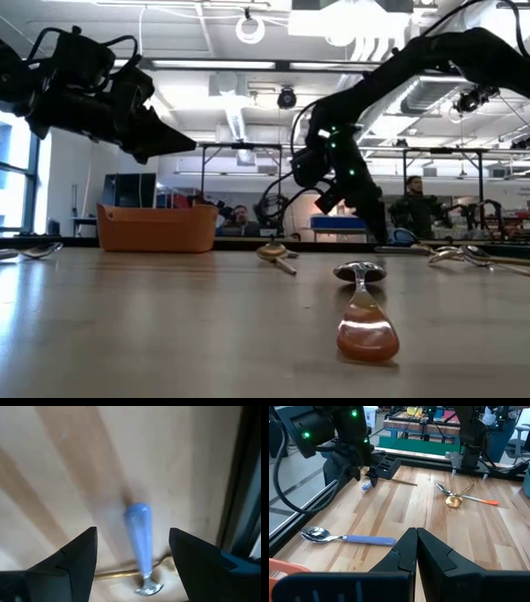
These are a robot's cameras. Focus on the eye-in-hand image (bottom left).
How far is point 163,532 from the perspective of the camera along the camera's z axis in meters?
0.160

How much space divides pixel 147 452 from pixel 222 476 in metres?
0.058

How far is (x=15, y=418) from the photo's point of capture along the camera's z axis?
0.082m

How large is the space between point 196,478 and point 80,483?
7.9 centimetres

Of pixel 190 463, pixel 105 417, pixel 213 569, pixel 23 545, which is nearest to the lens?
pixel 213 569

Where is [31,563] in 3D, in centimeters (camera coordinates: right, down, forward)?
(-9.8, 5.9, 16.8)

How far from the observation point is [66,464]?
103 mm

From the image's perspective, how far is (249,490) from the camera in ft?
0.388

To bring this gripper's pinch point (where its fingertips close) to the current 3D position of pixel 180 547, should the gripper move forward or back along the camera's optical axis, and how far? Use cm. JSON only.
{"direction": "back", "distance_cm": 1.9}

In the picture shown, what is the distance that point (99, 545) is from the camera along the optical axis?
16.1cm

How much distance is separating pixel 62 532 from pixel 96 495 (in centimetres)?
4.9

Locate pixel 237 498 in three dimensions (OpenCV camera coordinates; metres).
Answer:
(0.076, -0.004, 0.128)

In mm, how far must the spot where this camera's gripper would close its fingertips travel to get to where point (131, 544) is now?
59

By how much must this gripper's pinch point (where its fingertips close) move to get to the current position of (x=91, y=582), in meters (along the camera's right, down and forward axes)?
(-0.025, 0.021, -0.022)

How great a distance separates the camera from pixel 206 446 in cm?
10.8

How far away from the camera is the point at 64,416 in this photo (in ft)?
0.280

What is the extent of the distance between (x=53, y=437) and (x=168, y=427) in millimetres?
62

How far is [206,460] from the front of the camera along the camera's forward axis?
0.374 ft

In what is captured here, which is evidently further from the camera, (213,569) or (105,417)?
(105,417)

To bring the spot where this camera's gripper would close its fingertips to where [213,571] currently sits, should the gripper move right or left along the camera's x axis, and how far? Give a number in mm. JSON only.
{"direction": "right", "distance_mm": 26}

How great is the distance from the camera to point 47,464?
10.1 centimetres

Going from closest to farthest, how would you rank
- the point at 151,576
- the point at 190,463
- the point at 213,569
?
the point at 213,569
the point at 190,463
the point at 151,576

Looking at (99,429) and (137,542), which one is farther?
(137,542)

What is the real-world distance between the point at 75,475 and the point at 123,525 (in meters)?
0.058

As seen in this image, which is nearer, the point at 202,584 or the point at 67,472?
the point at 202,584

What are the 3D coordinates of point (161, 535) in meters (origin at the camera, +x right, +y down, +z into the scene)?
(0.028, 0.029, 0.163)

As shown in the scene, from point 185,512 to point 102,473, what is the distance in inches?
2.98
